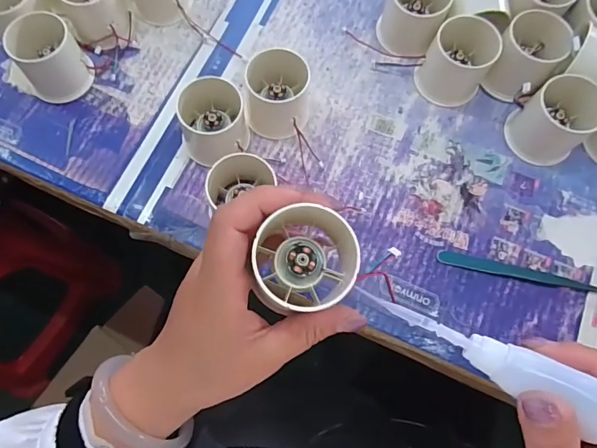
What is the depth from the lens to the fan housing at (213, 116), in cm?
35.4
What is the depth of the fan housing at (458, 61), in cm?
36.8
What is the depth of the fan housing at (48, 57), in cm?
36.8
